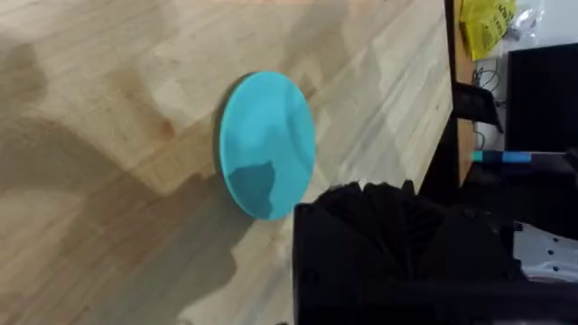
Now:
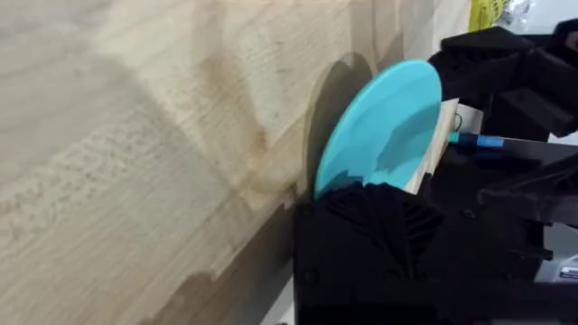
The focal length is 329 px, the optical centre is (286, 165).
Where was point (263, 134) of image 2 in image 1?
[168, 123]
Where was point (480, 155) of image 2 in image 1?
[508, 172]
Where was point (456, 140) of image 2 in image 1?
[480, 158]
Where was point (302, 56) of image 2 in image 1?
[204, 71]
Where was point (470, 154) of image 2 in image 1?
[497, 172]
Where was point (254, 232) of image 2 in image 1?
[168, 195]
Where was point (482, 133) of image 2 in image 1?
[507, 149]
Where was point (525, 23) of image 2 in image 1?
[534, 38]
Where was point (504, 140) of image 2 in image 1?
[531, 154]
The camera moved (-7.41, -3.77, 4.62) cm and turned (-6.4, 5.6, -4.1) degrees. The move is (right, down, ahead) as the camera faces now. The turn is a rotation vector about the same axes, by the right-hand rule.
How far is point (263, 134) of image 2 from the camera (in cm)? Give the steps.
In image 1: (168, 123)
Lens distortion: small
Corrected for the turn = (168, 123) rotated by (6.4, -5.6, 4.1) degrees = (132, 72)
Parallax in x = 132 − 263 = -131 px
Pixels from centre = 132 − 286 = -154 px
Depth = (focal length × move right − pixels from centre × move ahead) ÷ parallax = (329 × (-7.41) − (-154) × 4.62) ÷ (-131) = (-2437.89 − (-711.48)) ÷ (-131) = -1726.41 ÷ (-131) = 13.2 cm
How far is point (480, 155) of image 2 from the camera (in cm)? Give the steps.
In image 1: (508, 172)
Lens distortion: small
Corrected for the turn = (508, 172) rotated by (6.4, -5.6, 4.1) degrees = (464, 150)
Parallax in x = 464 − 480 = -16 px
Pixels from centre = 464 − 286 = 178 px
Depth = (focal length × move right − pixels from centre × move ahead) ÷ parallax = (329 × (-7.41) − 178 × 4.62) ÷ (-16) = (-2437.89 − 822.36) ÷ (-16) = -3260.25 ÷ (-16) = 203.8 cm
